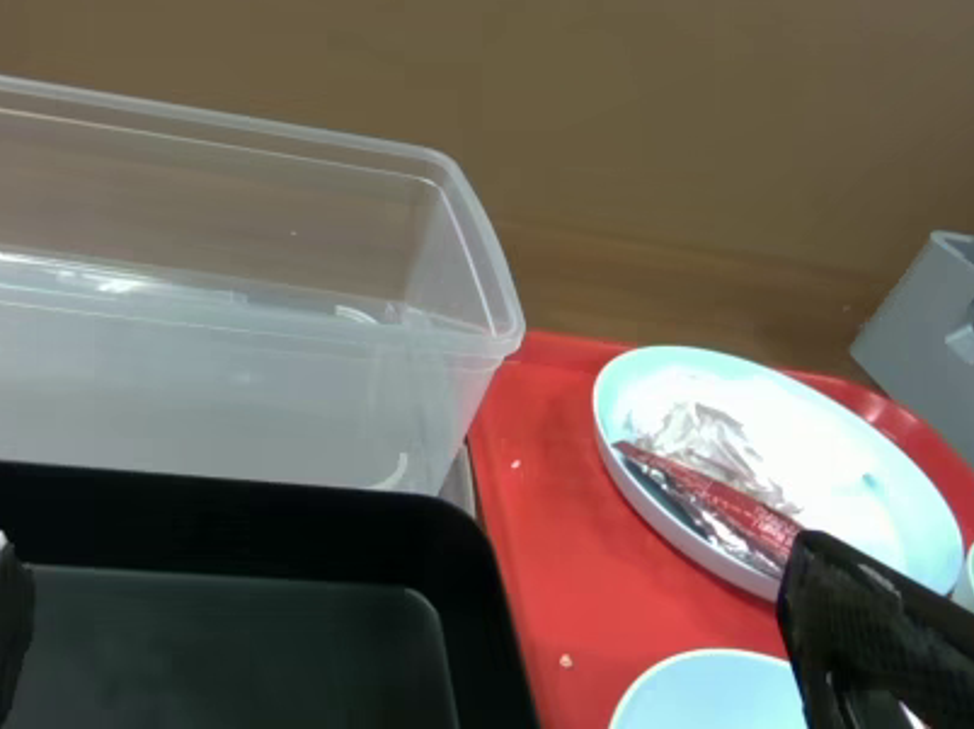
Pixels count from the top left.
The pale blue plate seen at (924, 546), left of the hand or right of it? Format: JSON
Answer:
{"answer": "right"}
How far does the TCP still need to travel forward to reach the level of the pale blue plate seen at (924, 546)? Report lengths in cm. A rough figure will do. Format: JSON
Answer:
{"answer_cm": 22}
